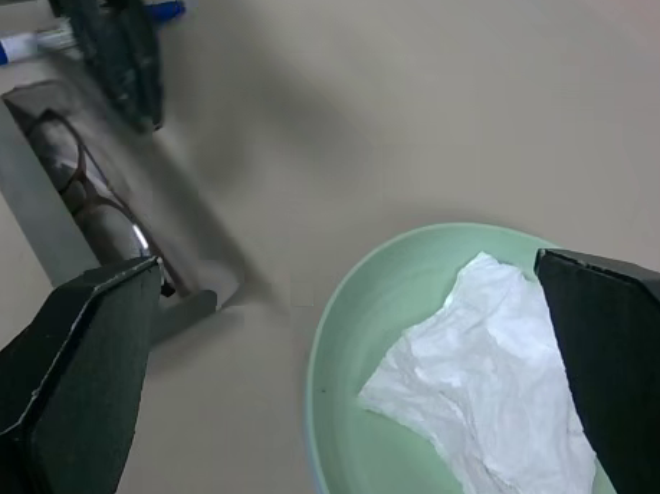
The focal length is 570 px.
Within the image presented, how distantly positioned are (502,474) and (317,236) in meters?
0.141

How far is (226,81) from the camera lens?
1.130 ft

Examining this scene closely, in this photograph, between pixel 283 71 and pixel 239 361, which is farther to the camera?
pixel 283 71

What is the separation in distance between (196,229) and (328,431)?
0.116 m

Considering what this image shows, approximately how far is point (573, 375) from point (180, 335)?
0.193 meters

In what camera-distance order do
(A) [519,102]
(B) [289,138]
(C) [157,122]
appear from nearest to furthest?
(C) [157,122], (B) [289,138], (A) [519,102]

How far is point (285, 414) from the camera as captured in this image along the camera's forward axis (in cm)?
24.9

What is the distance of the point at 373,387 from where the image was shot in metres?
0.263

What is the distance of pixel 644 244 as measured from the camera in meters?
0.368

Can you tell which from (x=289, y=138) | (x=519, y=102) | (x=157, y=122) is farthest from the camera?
(x=519, y=102)

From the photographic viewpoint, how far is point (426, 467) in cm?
25.3

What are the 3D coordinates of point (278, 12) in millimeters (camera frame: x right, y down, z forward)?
(-37, -168, 392)

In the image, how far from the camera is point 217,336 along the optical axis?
0.847 ft

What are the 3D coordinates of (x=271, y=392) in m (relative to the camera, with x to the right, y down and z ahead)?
(-0.026, 0.064, 0.252)

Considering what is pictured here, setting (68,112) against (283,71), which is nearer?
(68,112)

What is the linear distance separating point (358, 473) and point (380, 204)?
146mm

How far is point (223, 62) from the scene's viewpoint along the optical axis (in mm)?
352

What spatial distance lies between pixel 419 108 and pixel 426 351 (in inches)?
6.85

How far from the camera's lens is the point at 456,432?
10.45 inches

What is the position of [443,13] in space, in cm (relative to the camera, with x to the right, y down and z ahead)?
(9.0, -18.6, 44.4)

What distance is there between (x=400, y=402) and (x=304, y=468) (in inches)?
2.12

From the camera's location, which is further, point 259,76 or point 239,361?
point 259,76

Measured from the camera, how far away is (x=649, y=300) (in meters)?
0.077
